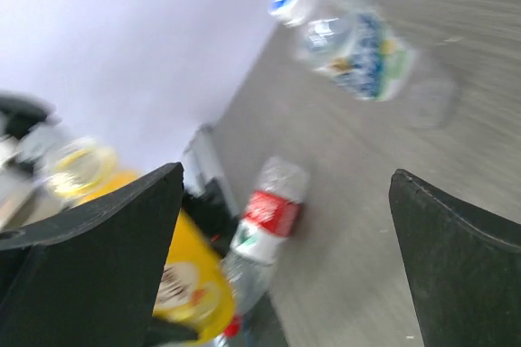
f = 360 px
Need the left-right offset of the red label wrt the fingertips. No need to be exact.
Approximately 20 mm left.
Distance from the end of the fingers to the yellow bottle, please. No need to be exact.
roughly 105 mm
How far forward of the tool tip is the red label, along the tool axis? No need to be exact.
118 mm along the approach axis.
